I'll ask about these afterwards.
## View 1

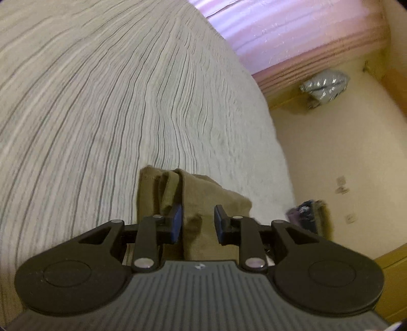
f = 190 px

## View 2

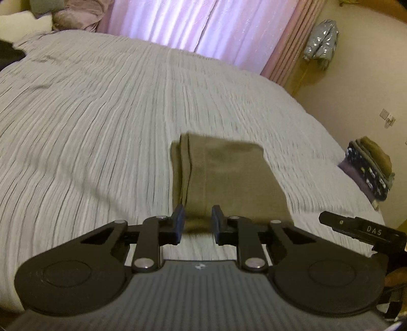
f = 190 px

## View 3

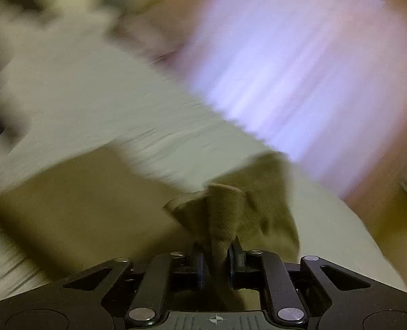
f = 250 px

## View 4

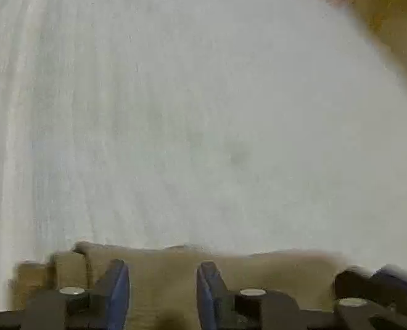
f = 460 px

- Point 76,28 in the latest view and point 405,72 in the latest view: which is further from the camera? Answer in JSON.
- {"estimate": "point 405,72 in the latest view"}
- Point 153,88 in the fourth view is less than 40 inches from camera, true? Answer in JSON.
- {"estimate": true}
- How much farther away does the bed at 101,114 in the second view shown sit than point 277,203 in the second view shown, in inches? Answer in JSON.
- {"estimate_in": 2.3}
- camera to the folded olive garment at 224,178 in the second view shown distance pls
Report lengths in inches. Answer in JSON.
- {"estimate_in": 11.6}
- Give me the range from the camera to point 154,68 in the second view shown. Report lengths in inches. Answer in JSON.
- {"estimate_in": 28.3}
